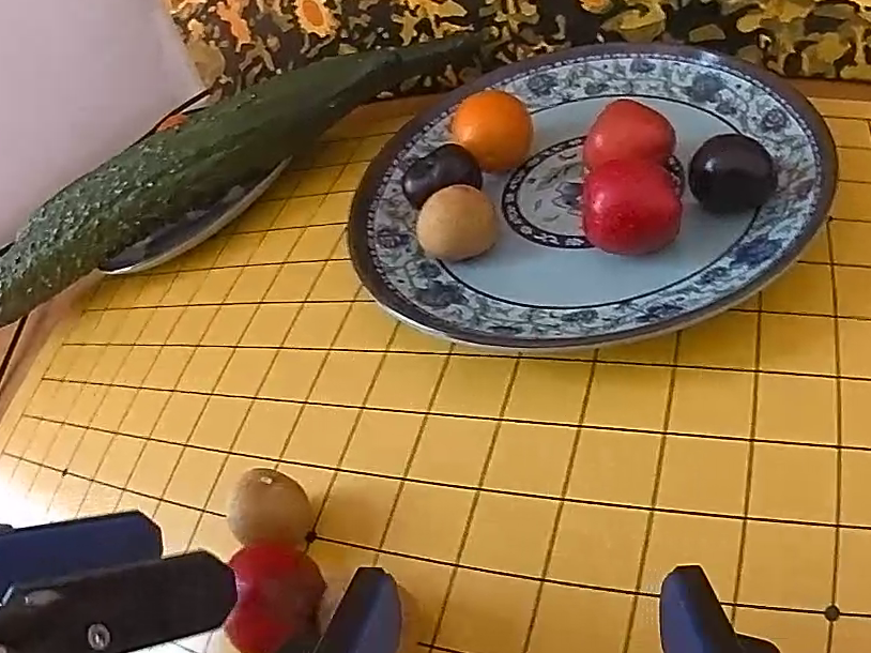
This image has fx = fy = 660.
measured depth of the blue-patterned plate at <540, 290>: 8.1 in
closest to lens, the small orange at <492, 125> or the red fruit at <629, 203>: the red fruit
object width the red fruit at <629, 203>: 1.2 in
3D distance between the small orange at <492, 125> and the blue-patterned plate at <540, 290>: 2.9 in
